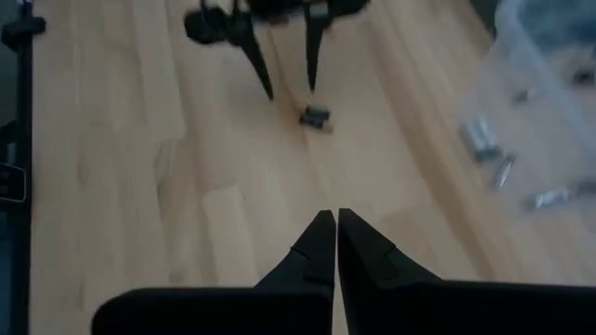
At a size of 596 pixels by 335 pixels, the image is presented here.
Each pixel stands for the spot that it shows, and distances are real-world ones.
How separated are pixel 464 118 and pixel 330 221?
0.332m

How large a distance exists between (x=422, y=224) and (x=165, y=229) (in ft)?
0.916

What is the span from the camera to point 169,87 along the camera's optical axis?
1.286ft

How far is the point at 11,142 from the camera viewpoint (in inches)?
14.56

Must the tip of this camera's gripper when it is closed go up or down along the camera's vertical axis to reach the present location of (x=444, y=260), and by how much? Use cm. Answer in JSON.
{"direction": "down", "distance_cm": 7.5}

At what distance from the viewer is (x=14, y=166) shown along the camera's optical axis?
34.7 centimetres

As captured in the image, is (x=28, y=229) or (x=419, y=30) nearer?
(x=28, y=229)

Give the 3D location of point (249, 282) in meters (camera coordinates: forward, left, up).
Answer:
(0.310, 0.053, -0.117)

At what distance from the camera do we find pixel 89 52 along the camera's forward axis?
0.418 m

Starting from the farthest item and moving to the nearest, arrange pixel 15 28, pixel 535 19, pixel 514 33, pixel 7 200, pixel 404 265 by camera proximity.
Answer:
pixel 15 28 > pixel 535 19 > pixel 7 200 > pixel 514 33 > pixel 404 265

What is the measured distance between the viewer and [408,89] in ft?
1.226

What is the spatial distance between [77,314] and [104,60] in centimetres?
32.1

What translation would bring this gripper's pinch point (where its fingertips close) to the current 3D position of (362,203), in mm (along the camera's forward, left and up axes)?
(222, -58, -20)

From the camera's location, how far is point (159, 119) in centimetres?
37.7

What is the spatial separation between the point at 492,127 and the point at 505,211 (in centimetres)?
9.9

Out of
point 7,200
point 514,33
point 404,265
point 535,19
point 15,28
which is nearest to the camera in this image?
point 404,265

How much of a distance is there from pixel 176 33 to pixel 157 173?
0.675 ft

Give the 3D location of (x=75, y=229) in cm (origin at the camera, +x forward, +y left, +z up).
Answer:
(33.7, 25.3, -6.9)

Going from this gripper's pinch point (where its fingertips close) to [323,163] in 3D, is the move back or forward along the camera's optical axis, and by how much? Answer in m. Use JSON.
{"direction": "forward", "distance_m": 0.239}

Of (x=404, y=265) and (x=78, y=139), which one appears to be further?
(x=78, y=139)

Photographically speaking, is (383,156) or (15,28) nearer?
(383,156)

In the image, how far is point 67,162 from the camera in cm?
36.5

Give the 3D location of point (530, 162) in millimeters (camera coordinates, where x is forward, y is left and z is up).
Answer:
(334, -257, 7)

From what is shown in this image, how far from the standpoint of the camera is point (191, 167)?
0.355 m

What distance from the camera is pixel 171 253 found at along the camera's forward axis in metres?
0.323

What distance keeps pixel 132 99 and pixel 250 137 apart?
168 mm

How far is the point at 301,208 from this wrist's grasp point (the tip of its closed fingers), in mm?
225
